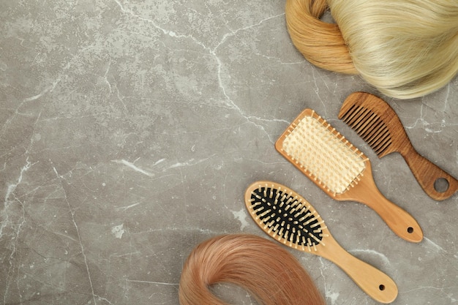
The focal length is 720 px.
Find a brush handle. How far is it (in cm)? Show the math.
Position in the image: (384, 208)
Endpoints: (358, 183), (421, 241)
Size in pixels = sqrt((421 - 358)^2 + (241 - 183)^2) = 86 px
Real size: about 10.4 cm
Depth = focal length * real size / size in pixels = 720 * 10.4 / 86 = 87.1 cm
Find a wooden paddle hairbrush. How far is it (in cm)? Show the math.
Position in the image: (341, 169)
Endpoints: (290, 125), (420, 239)
Size in pixels = sqrt((420 - 290)^2 + (239 - 125)^2) = 173 px
Real size: about 21.0 cm
Depth = focal length * real size / size in pixels = 720 * 21.0 / 173 = 87.4 cm
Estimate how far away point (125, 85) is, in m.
0.899
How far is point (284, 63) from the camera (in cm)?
90.0
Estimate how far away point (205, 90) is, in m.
0.900
